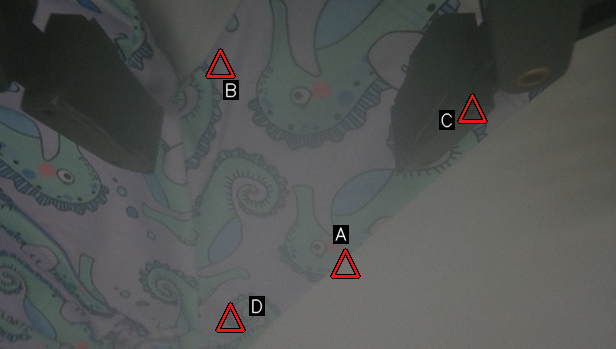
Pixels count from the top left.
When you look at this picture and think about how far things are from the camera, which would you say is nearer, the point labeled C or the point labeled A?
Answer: Checking the point labeled C against the point labeled A, the one with less depth is the point labeled C.
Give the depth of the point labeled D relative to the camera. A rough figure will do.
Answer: Relative to the camera, the point labeled D sits at a depth of 8in.
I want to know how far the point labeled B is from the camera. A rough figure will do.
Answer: The depth of the point labeled B is 5in.
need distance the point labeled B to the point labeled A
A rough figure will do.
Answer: A string stretched from the point labeled B to the point labeled A would measure 5in.
